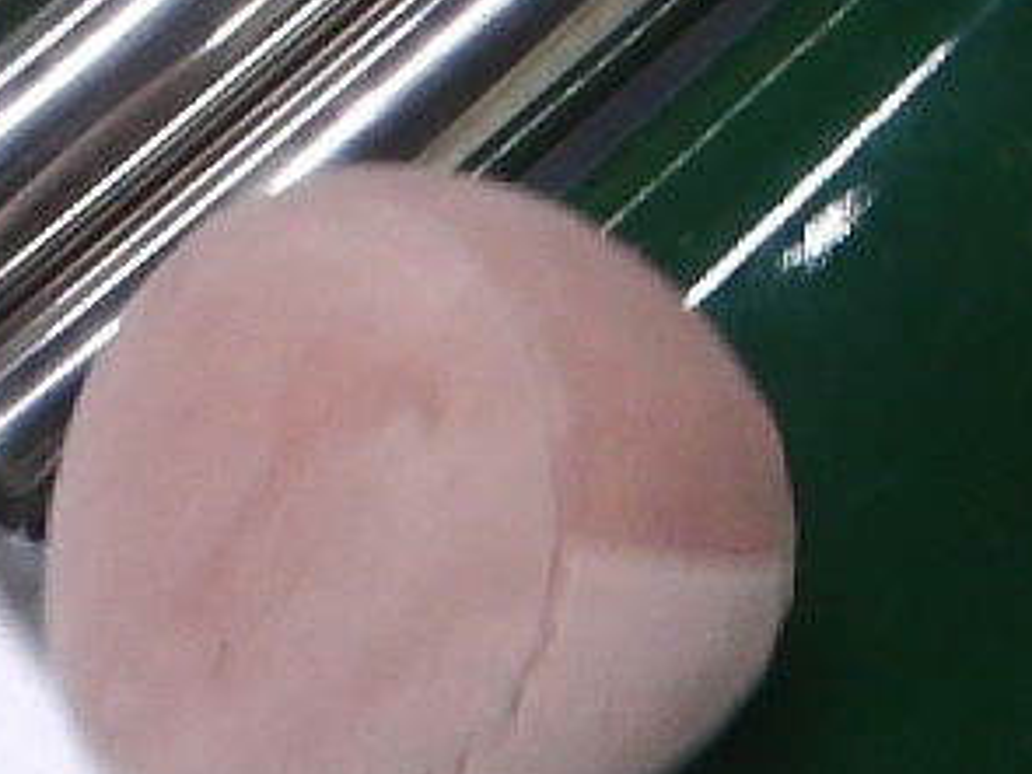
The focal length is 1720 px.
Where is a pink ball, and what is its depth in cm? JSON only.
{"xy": [421, 558], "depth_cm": 18.6}
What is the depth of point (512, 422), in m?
0.189
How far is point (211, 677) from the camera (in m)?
0.193
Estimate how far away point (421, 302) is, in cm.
19.1
